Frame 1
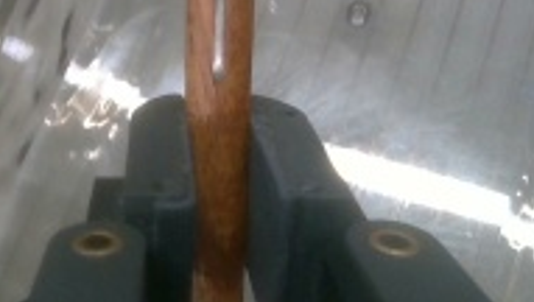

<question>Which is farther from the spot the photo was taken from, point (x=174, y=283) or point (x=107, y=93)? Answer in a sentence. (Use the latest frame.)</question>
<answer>That's point (x=107, y=93).</answer>
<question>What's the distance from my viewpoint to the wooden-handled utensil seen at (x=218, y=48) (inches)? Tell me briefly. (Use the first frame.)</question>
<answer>About 3.5 in from the camera.</answer>
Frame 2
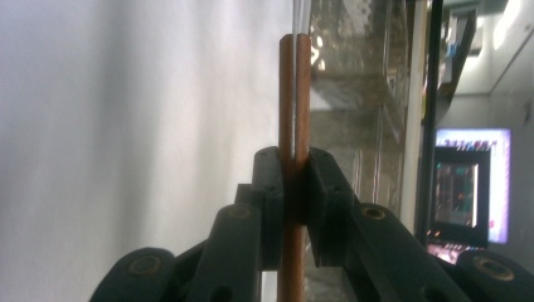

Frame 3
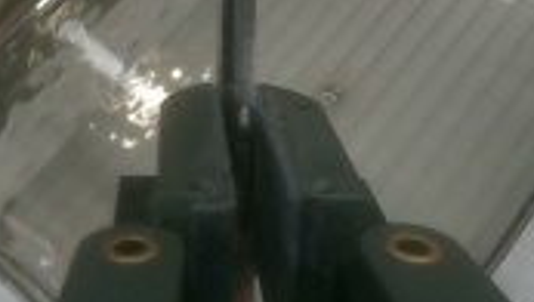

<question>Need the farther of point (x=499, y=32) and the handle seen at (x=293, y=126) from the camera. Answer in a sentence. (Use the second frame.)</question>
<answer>Point (x=499, y=32) is more distant.</answer>
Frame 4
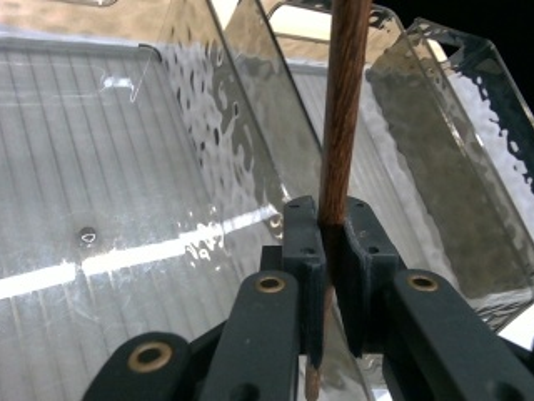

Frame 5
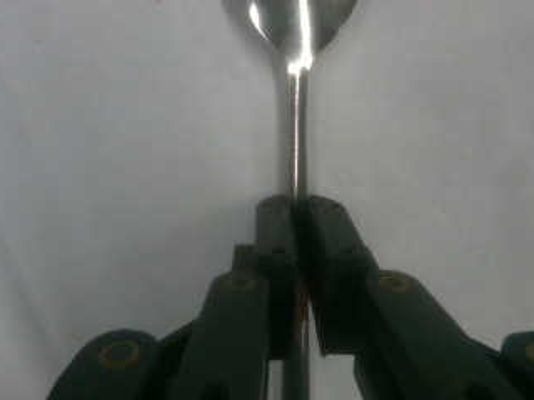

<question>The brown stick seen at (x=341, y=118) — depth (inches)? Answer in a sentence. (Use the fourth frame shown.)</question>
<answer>It's 3.0 in away.</answer>
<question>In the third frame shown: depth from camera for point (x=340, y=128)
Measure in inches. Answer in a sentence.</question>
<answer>I'd say 10.8 in.</answer>
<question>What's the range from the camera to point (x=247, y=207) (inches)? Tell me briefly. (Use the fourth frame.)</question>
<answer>Close to 7.9 in.</answer>
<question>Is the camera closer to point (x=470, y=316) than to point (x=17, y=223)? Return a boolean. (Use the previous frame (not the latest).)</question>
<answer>True</answer>
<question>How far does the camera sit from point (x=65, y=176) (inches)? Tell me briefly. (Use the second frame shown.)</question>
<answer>Maybe 3.7 in.</answer>
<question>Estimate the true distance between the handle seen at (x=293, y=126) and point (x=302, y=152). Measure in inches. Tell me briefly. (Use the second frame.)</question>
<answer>Best guess: 0.4 in.</answer>
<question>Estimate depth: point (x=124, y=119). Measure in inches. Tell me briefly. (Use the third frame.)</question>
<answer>10.9 in from the camera.</answer>
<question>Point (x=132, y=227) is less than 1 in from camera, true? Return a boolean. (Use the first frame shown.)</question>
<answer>False</answer>
